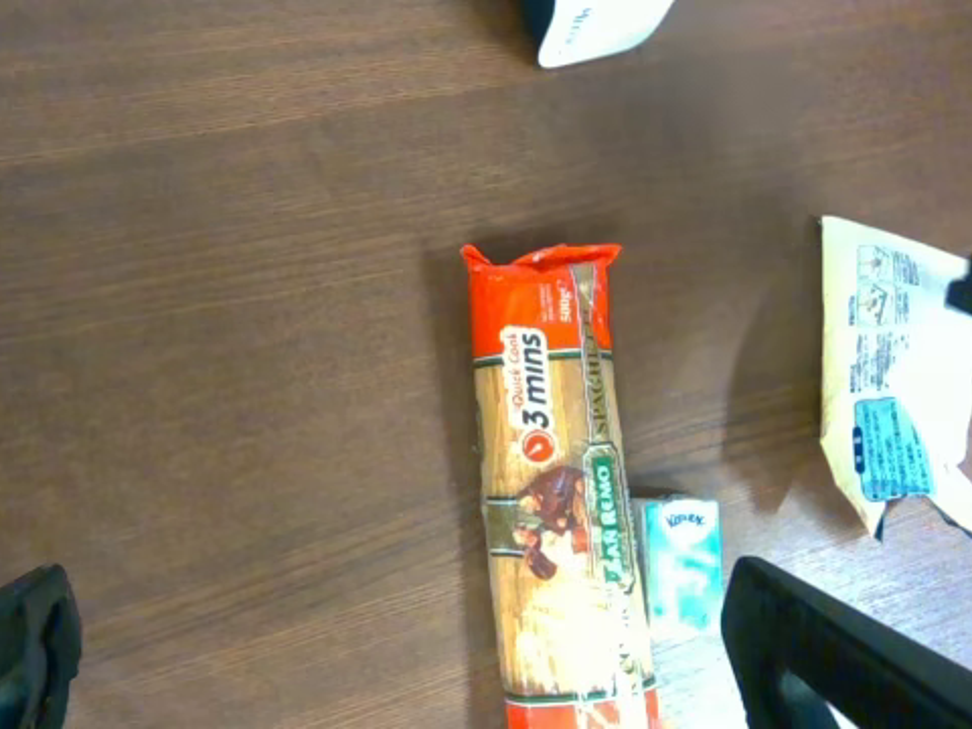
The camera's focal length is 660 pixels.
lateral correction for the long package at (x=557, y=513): right
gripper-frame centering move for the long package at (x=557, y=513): right 8.2 centimeters and down 15.3 centimeters
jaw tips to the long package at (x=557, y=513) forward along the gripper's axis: 21.1 centimeters
